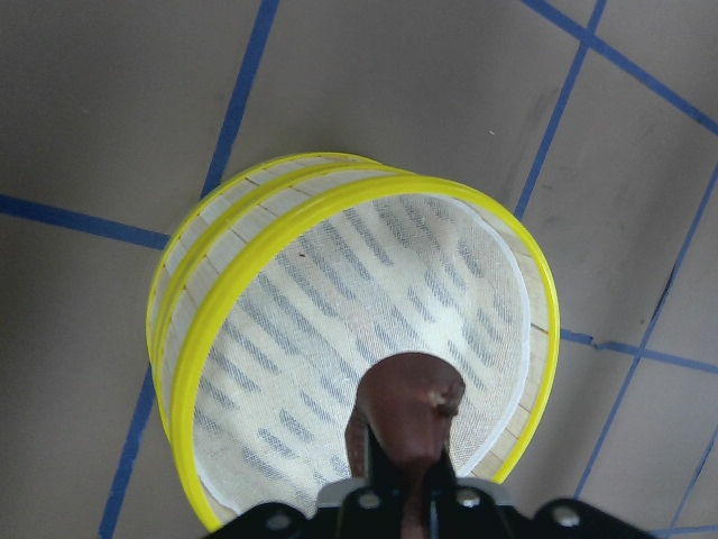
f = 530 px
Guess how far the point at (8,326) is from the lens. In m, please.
Approximately 0.302 m
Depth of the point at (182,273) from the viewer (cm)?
Approximately 26.5 cm
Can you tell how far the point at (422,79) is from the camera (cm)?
Approximately 36.0 cm
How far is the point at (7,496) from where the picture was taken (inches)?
Approximately 13.1 in
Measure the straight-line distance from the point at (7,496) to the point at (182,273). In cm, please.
Approximately 21.1 cm
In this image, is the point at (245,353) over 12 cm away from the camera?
Yes
